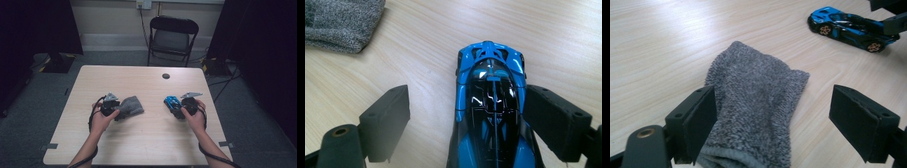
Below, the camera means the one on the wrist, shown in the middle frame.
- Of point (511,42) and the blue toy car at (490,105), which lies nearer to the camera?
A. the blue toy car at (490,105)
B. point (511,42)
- A.
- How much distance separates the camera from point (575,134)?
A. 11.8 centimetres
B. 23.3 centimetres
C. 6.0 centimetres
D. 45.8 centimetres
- C.
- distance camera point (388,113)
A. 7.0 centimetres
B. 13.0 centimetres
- A.
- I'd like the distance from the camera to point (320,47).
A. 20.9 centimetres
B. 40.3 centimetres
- A.
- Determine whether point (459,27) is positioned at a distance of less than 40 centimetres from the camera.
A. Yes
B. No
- A.
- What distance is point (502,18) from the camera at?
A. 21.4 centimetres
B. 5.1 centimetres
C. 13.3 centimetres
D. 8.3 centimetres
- A.
